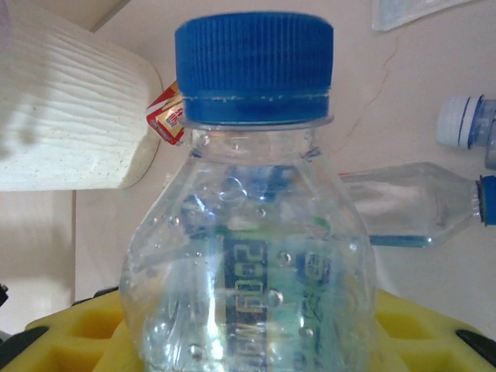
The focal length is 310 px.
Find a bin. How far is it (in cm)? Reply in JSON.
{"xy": [70, 116], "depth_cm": 34.1}
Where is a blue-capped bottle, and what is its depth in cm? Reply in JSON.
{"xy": [252, 233], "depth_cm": 6.4}
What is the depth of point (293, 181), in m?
0.07
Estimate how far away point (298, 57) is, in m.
0.06
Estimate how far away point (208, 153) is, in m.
0.07
